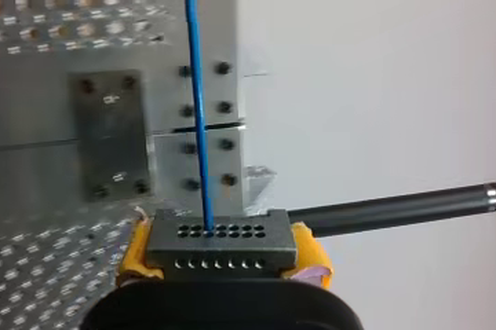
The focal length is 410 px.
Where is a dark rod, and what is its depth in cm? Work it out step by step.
Pixel: (389, 212)
Edges: (397, 197), (401, 224)
Span in the image = √((401 − 397)² + (224 − 197)²) = 27 px
Physical span ≈ 2.7 cm
Depth = focal length × physical span / span in the image = 410 × 2.7 / 27 = 41.0 cm
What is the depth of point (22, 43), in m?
0.300
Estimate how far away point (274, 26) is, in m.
0.348
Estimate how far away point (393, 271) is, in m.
0.421
